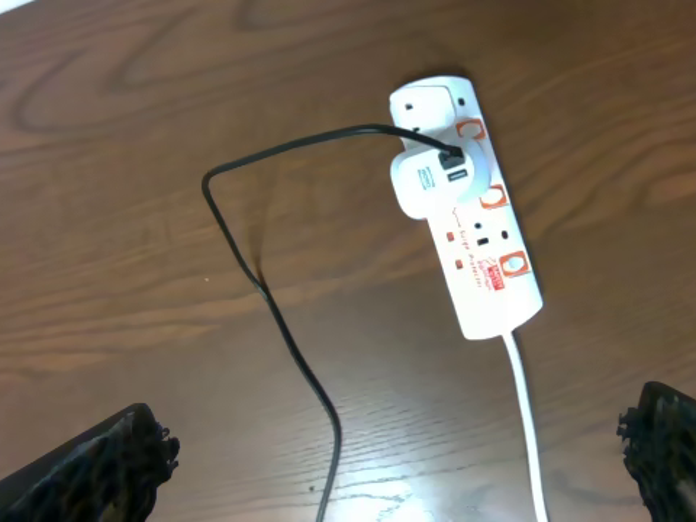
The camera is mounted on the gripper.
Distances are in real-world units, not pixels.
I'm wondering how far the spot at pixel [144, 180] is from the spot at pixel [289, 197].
Close to 13.9 centimetres.

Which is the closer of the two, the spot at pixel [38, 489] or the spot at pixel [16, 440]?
That's the spot at pixel [38, 489].

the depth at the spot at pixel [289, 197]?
It's about 41.2 centimetres away.

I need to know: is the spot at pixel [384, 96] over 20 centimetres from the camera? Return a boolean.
true

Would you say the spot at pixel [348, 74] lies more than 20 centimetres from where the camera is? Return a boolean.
true

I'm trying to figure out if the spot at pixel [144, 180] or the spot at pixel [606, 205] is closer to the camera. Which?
The spot at pixel [606, 205] is nearer.

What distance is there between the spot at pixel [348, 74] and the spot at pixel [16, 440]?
About 45.8 centimetres.

